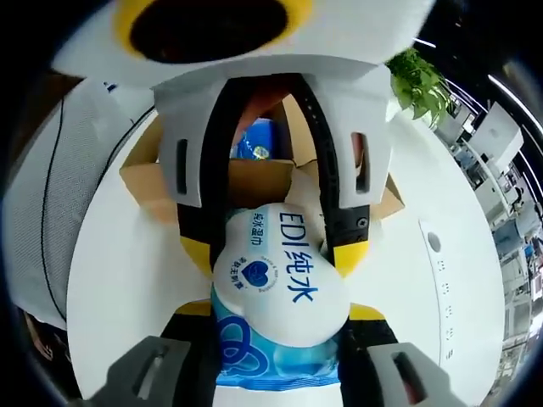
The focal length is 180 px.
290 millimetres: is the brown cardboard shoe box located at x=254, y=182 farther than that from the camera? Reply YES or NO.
NO.
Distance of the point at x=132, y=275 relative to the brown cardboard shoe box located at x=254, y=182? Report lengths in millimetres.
Approximately 168 millimetres.
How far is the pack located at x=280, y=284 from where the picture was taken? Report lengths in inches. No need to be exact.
It's about 3 inches away.
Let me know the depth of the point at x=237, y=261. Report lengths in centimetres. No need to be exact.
Around 9 centimetres.
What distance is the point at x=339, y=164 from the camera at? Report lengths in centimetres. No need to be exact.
Close to 6 centimetres.
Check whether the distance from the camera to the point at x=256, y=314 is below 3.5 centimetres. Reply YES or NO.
NO.
